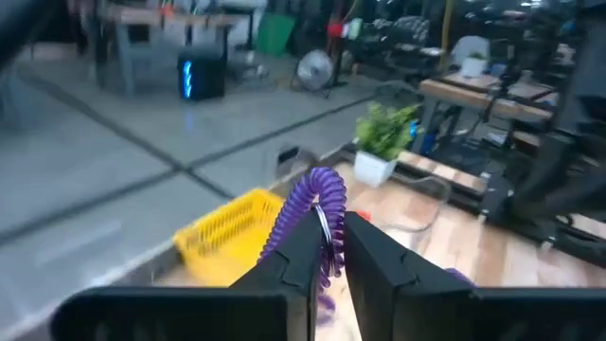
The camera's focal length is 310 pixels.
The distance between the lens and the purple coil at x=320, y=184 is 112 mm.
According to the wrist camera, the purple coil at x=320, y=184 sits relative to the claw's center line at 13 mm up.
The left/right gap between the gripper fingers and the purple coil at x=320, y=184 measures 5 mm to the left.
